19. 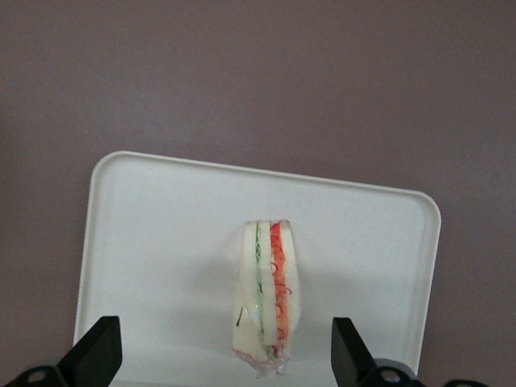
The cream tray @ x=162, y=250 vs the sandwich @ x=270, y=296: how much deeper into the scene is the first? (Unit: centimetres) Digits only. 5.5
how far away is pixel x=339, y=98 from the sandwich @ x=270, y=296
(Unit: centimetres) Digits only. 22.2
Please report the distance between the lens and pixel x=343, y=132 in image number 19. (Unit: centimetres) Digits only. 39.5
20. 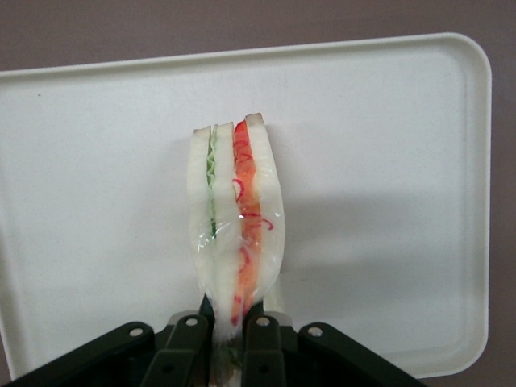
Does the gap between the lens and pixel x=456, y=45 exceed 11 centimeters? yes
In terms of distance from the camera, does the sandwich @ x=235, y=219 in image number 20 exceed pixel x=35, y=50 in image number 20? no
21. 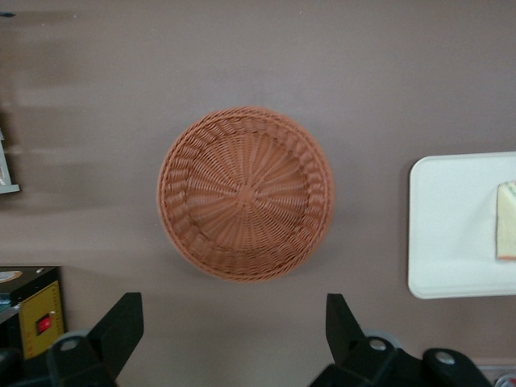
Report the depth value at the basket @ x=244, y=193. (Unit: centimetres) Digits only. 55.7
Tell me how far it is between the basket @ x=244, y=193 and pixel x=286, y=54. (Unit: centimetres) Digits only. 25.1
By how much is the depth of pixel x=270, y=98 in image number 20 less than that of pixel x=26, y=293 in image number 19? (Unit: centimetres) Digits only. 14.6
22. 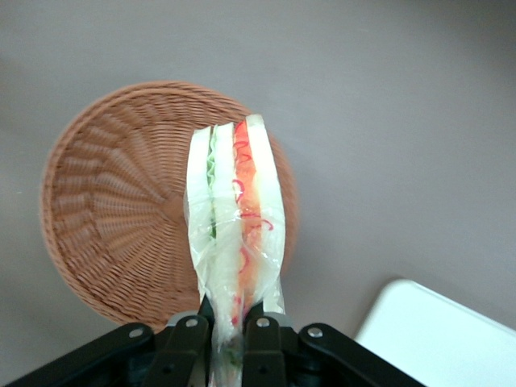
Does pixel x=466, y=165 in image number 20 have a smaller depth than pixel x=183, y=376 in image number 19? yes
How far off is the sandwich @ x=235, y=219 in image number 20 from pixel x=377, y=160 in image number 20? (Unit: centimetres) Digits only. 13.9
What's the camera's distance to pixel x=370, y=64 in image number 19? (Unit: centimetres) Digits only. 39.6
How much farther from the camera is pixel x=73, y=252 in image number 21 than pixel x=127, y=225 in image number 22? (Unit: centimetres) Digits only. 19.7
